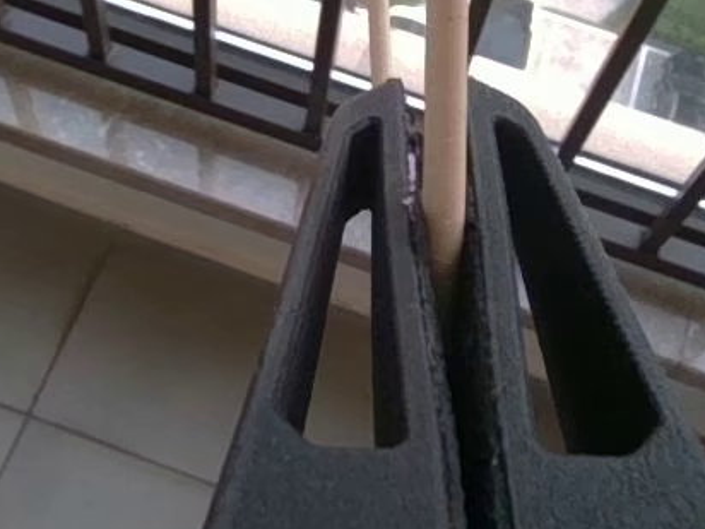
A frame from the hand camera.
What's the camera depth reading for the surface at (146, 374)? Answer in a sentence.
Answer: The scene depth at the surface at (146, 374) is 1.42 metres.
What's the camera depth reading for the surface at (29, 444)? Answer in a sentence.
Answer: The scene depth at the surface at (29, 444) is 1.38 metres.
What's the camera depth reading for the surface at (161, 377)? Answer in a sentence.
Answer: The scene depth at the surface at (161, 377) is 1.42 metres.
